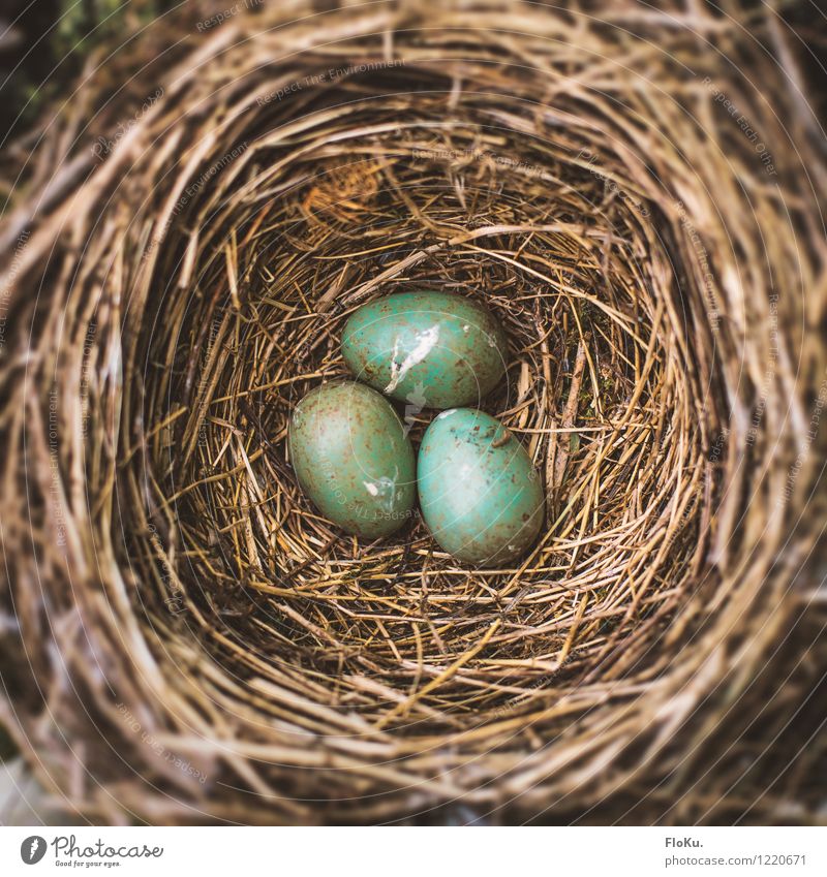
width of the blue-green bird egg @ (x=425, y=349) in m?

0.020 metres

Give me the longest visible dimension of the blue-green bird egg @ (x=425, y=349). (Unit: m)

0.029 metres

